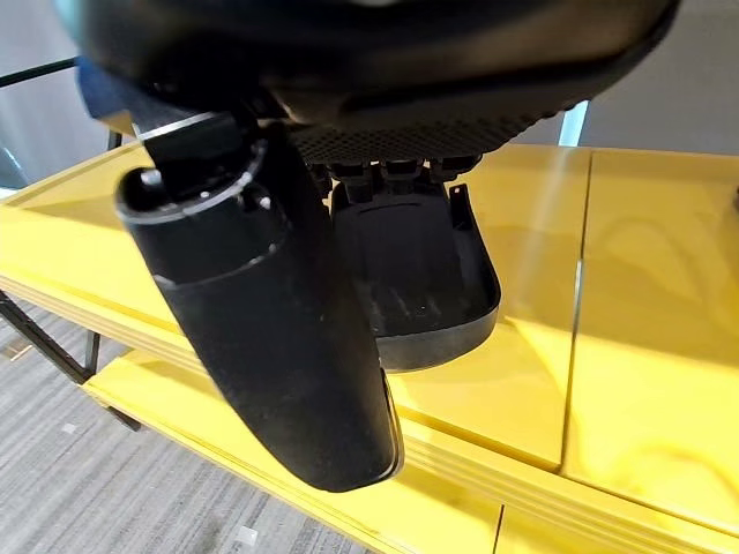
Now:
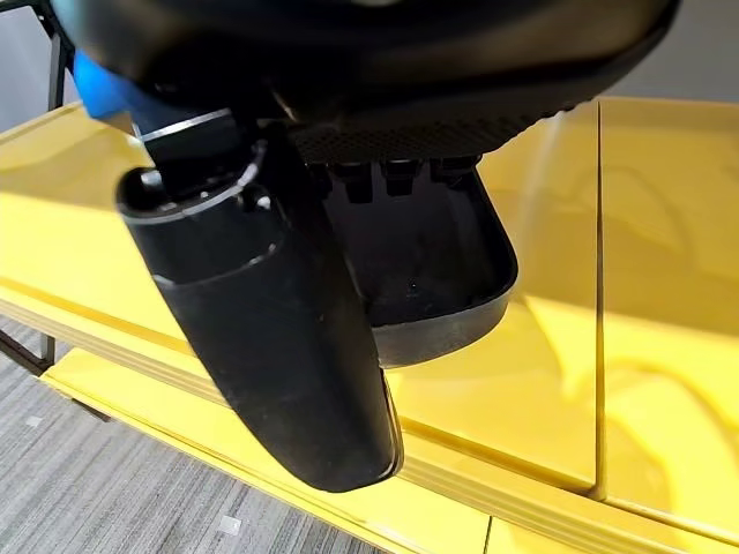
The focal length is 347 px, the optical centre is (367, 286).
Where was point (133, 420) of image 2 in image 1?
[164, 427]
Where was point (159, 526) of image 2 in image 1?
[181, 533]
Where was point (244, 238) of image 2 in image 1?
on the gripper
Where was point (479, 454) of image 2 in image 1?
[469, 439]
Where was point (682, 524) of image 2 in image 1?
[629, 497]
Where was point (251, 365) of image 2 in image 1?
on the gripper
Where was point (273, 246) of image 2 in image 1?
on the gripper
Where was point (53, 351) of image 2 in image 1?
[96, 361]
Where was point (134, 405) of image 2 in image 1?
[166, 414]
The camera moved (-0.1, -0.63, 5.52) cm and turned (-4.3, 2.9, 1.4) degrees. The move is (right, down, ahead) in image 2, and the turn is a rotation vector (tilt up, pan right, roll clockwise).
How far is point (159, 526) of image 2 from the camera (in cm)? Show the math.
In image 1: (181, 533)
Lens distortion: small
Without the rotation = (181, 533) rotated by (4.3, -2.9, -1.4) degrees = (173, 506)
Shift in y = 506 − 526 = -20 px
Pixels from centre = 506 − 286 = 220 px
Depth = (focal length × move down − pixels from centre × move ahead) / shift = (347 × (-0.63) − 220 × 5.52) / (-20) = (-218.61 − 1214.4) / (-20) = -1433.01 / (-20) = 71.7 cm
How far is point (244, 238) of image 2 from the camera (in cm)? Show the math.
In image 1: it moves with the camera, so can't triangulate
Estimated depth ≈ 5.4 cm
